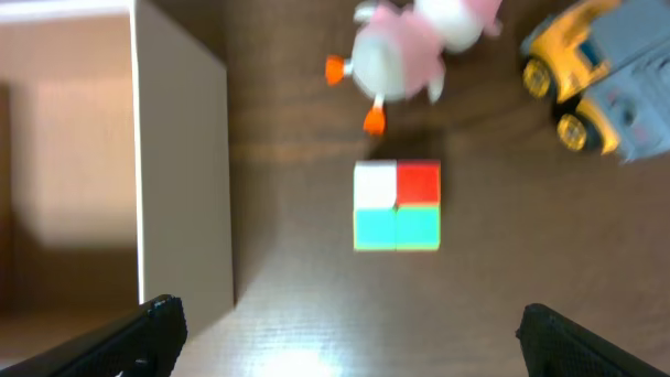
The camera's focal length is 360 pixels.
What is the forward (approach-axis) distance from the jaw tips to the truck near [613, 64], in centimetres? 12.5
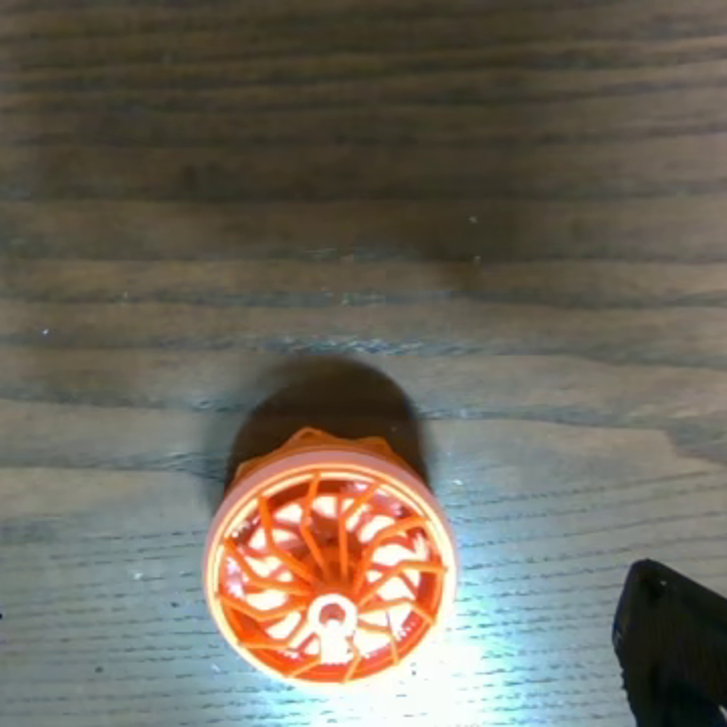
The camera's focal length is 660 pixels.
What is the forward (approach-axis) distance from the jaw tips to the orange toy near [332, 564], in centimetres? 2.6
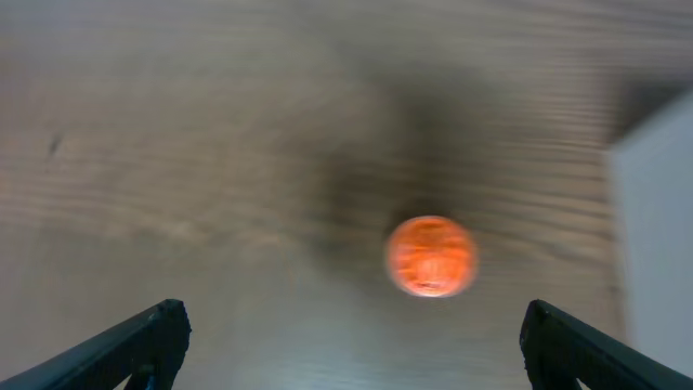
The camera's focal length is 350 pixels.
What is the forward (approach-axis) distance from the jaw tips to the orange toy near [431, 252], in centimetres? 11.4
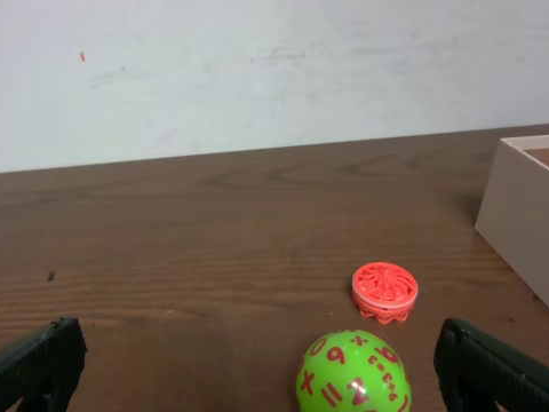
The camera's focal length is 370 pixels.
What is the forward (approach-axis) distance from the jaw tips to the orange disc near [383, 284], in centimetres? 17.5
